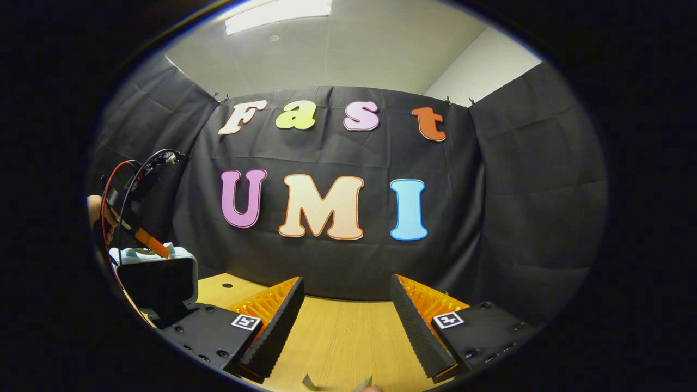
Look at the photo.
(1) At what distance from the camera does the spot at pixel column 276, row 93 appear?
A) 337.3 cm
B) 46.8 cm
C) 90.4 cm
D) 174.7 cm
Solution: C
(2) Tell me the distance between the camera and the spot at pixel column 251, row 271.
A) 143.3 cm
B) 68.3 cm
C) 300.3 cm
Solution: B
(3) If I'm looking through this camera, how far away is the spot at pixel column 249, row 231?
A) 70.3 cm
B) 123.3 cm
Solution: A
